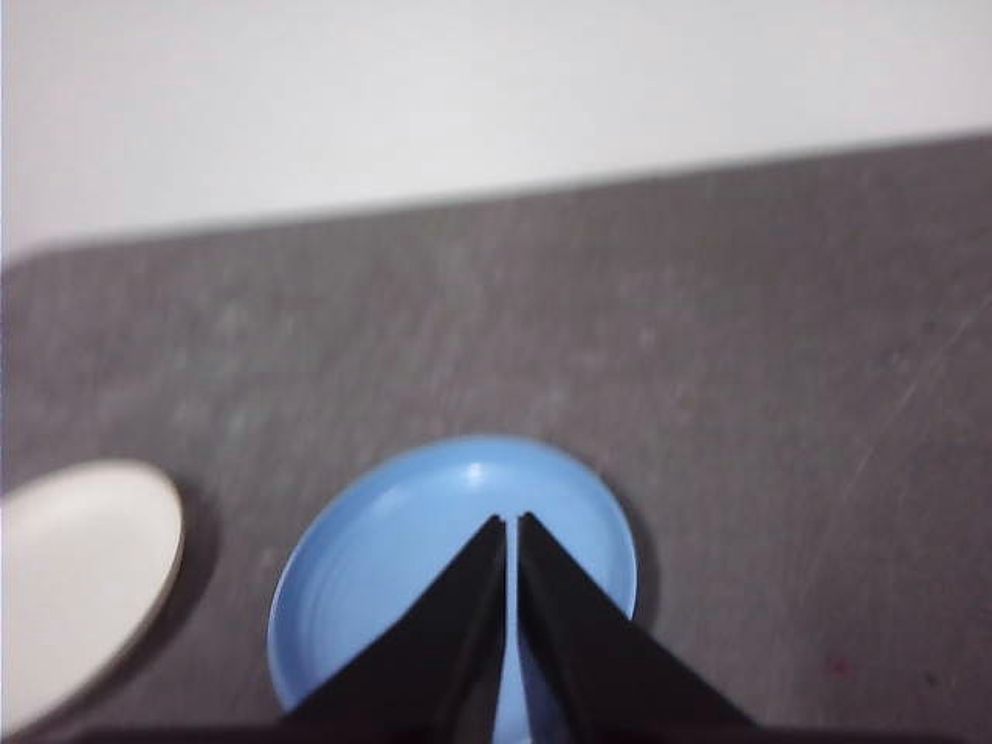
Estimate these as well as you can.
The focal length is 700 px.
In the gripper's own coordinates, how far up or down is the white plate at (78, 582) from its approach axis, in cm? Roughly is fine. 22 centimetres down
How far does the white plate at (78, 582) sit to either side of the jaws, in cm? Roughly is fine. 28 centimetres to the left
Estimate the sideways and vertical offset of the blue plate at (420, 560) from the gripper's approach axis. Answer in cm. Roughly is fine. 5 centimetres to the left / 18 centimetres down
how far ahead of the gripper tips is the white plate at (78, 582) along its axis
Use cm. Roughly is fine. 27 centimetres
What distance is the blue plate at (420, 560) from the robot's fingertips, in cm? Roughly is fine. 30 centimetres
